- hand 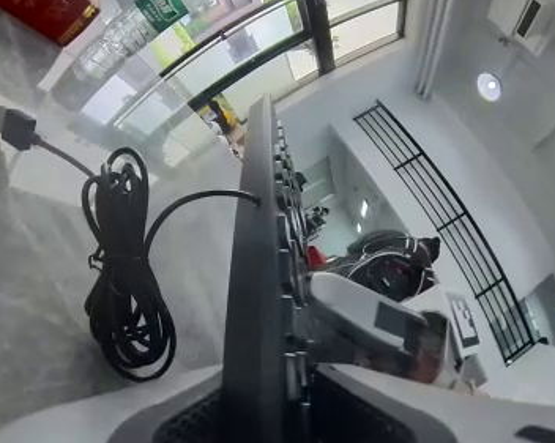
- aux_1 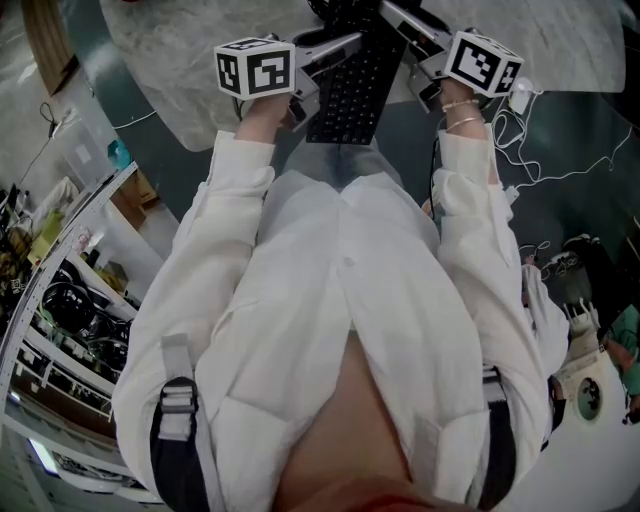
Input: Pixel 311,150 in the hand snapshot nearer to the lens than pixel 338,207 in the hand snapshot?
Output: Yes.
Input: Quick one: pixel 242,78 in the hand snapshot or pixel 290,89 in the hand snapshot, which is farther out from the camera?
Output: Pixel 290,89 in the hand snapshot sits farther back.
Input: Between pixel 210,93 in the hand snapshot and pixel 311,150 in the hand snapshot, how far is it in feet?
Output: The distance is about 9.1 feet.
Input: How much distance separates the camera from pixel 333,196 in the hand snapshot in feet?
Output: I'd say 21.3 feet.
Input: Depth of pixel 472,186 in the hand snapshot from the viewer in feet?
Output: It's roughly 13.5 feet from the lens.
